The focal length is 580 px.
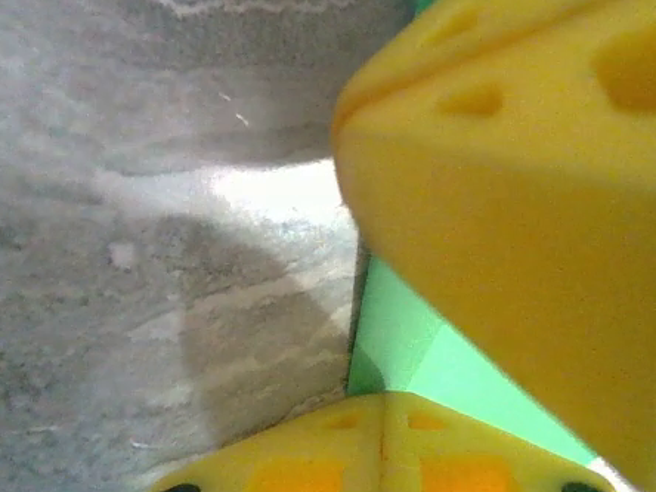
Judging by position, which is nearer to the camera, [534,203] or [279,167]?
[534,203]

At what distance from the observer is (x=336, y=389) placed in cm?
8.5

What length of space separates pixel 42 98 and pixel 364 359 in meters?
0.056

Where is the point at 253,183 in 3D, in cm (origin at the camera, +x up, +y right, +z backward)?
(0.7, -0.8, -6.2)

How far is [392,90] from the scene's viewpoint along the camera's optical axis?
4.9 cm

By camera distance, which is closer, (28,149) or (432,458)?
(28,149)

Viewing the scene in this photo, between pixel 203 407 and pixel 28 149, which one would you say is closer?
pixel 28 149

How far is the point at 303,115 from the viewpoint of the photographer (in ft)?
0.201

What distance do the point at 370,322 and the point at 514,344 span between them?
0.035m

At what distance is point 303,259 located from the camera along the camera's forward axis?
0.071m

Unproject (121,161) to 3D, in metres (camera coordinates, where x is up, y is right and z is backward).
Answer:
(0.008, -0.018, -0.052)

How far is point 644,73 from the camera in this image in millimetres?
38

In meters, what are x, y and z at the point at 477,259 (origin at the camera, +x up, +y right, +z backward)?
(-0.001, 0.012, -0.045)

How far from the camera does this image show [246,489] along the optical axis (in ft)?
0.219

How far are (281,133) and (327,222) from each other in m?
0.014

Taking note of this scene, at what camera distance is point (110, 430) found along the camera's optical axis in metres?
0.065

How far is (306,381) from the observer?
8.1 centimetres

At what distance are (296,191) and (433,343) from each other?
4.2 centimetres

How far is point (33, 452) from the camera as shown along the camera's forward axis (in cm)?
6.1

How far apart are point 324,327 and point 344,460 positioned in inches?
0.65
